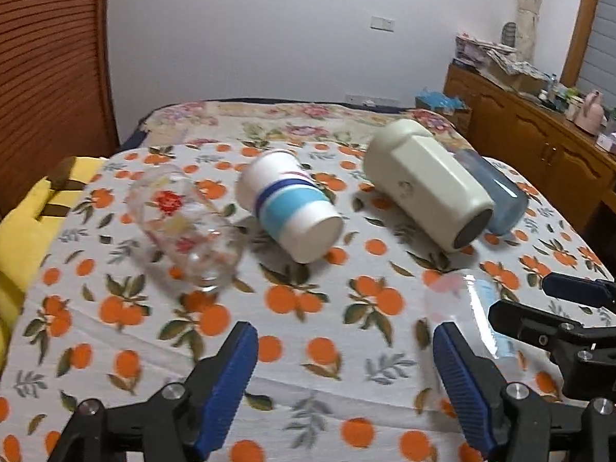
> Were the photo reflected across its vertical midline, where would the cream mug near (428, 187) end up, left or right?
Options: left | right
left
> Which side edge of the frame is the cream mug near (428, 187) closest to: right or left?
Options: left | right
right
